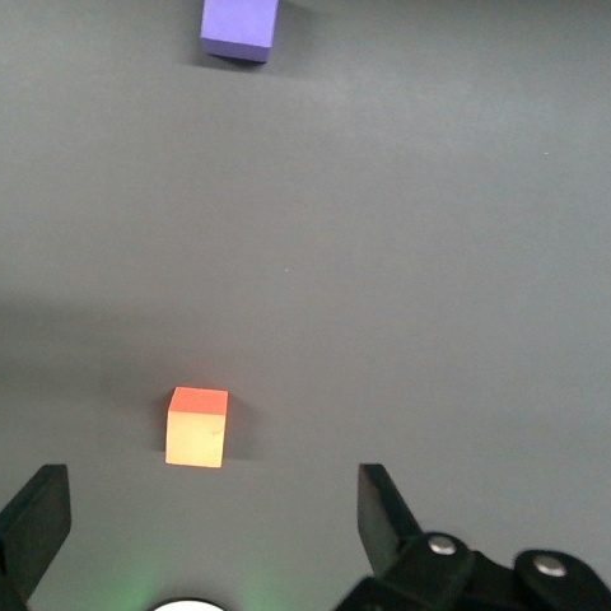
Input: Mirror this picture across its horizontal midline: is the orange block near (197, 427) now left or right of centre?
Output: left
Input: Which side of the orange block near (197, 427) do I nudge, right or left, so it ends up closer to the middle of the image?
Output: left
